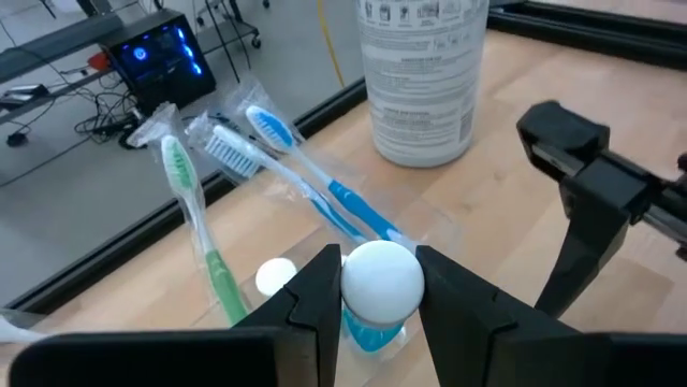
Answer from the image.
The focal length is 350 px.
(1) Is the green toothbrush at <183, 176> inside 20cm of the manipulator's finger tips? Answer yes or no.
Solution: yes
